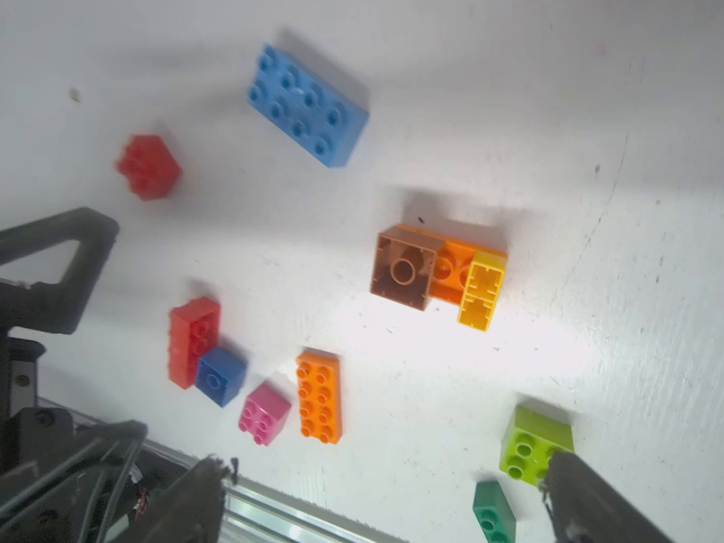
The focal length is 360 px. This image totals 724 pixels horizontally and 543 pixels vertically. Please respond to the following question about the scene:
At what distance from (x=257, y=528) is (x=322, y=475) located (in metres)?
0.115

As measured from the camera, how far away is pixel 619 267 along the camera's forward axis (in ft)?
0.558

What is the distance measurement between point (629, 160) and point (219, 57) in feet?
0.753

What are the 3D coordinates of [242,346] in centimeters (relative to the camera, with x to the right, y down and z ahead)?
(-9.6, 5.7, 28.6)

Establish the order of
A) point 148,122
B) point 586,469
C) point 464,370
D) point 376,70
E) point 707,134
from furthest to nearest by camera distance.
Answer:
point 148,122, point 464,370, point 376,70, point 707,134, point 586,469

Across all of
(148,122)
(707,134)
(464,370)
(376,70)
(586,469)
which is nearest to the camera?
(586,469)

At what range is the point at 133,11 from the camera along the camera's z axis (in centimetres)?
23.3

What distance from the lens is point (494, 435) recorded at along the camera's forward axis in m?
0.223

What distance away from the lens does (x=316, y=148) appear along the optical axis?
19.3 centimetres

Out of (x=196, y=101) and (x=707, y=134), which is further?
(x=196, y=101)

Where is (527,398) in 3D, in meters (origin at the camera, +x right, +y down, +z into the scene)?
(0.096, 0.068, 0.207)

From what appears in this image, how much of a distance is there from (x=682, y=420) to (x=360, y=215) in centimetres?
19.3

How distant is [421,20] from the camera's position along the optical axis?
0.562ft

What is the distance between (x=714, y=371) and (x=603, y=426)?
0.183 feet

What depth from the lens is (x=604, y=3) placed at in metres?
0.144

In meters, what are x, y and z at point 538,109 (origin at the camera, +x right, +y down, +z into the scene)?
(0.081, -0.070, 0.164)

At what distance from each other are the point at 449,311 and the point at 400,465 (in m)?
0.122

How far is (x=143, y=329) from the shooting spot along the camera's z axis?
0.333 meters

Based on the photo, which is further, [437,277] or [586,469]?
[437,277]

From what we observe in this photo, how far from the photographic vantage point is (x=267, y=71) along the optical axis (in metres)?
0.191

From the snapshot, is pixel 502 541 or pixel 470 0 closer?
pixel 470 0

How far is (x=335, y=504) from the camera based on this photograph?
11.71 inches

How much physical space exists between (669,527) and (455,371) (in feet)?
0.445
